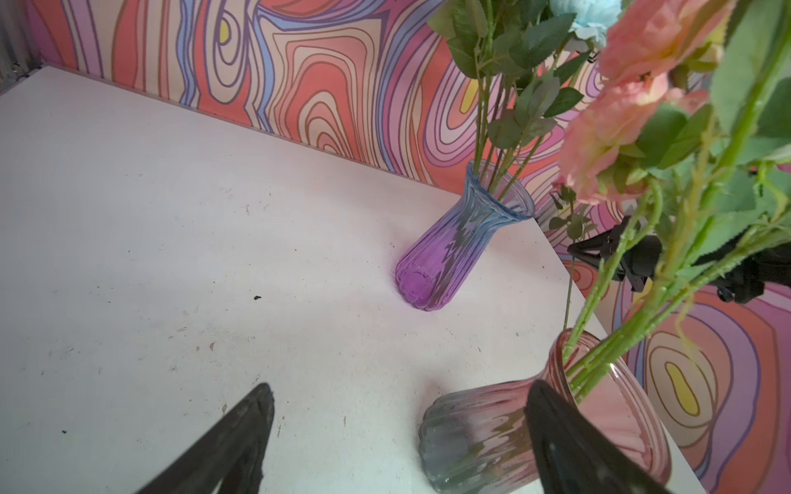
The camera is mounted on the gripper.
How much further along its pointing direction must the tool tip go to reach the level of the purple-blue vase at (432,270)? Roughly is fine.
28 cm
By how much, and which way, is the purple-blue vase at (432,270) off to the side of the gripper? Roughly is fine.
right 5 cm
